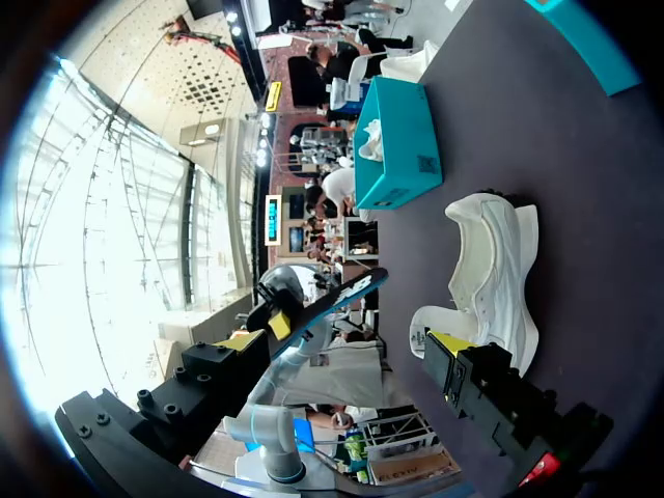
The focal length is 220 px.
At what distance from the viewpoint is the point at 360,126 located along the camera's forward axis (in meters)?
0.663

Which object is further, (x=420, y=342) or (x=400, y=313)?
(x=400, y=313)

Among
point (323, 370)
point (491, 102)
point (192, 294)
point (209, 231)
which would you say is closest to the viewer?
point (491, 102)

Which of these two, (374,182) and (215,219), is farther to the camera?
(215,219)

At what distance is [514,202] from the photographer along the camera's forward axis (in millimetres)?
243

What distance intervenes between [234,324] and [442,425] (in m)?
7.170

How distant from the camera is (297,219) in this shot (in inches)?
291.70

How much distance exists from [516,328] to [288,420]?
52.8 centimetres

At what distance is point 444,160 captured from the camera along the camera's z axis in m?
0.419

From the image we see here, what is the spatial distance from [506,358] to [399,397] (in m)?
1.067

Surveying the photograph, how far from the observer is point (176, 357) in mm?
3752

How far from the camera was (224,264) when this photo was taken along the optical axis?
6.531m

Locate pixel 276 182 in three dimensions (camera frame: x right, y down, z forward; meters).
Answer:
(-2.486, -2.577, 7.101)

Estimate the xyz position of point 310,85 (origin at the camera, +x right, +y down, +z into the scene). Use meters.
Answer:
(-1.035, -4.812, 4.755)

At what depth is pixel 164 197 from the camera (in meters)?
4.489

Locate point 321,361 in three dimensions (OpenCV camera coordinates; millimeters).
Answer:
(-129, 526, 987)

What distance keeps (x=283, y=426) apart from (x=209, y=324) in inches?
239.19

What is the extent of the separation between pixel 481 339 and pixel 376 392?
0.926 metres

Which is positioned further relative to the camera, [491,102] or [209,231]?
[209,231]

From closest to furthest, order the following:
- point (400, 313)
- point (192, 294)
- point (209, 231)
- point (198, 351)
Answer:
point (198, 351)
point (400, 313)
point (192, 294)
point (209, 231)

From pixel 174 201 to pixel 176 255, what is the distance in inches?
63.95

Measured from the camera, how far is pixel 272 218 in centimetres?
735.7

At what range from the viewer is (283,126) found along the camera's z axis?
6106 mm
